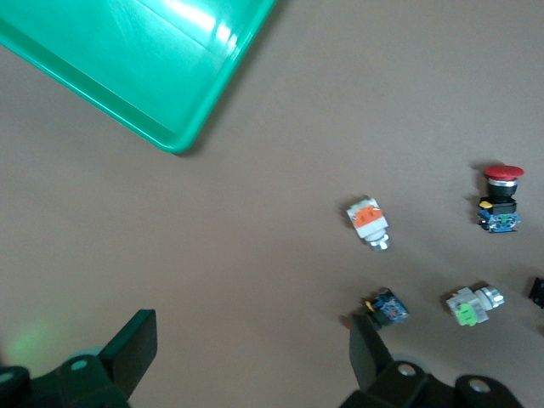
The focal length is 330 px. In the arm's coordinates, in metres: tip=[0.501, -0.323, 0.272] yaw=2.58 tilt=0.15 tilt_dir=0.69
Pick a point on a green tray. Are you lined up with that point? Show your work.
Green tray: at (154, 63)
Where the gripper would land: (276, 206)
Offset right in the image ~ -0.143 m
Offset up in the image ~ 0.180 m
Image right, in the arm's axes = (cos(yaw), sin(yaw)) = (cos(2.58), sin(2.58)) = (-0.846, 0.533)
Image up, in the arm's axes = (-sin(yaw), cos(yaw)) = (-0.533, -0.846)
Move = offset right * image right + offset up * image up = -0.143 * (-0.846, 0.533) + 0.180 * (-0.533, -0.846) = (0.025, -0.228) m
New position = tip + move = (0.501, -0.323) + (0.025, -0.228) = (0.526, -0.551) m
Length of the move = sqrt(0.025**2 + (-0.228)**2) = 0.229 m
Lined up (within 0.02 m)? 0.229 >= 0.02, so no
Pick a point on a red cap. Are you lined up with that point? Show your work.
Red cap: at (503, 173)
Where the gripper would land: (276, 206)
Offset right in the image ~ 0.265 m
Offset up in the image ~ 0.043 m
Image right, in the arm's axes = (cos(yaw), sin(yaw)) = (cos(2.58), sin(2.58)) = (-0.846, 0.533)
Image up, in the arm's axes = (-sin(yaw), cos(yaw)) = (-0.533, -0.846)
Move = offset right * image right + offset up * image up = 0.265 * (-0.846, 0.533) + 0.043 * (-0.533, -0.846) = (-0.247, 0.105) m
New position = tip + move = (0.501, -0.323) + (-0.247, 0.105) = (0.254, -0.218) m
Length of the move = sqrt((-0.247)**2 + 0.105**2) = 0.268 m
Lined up (within 0.02 m)? 0.268 >= 0.02, so no
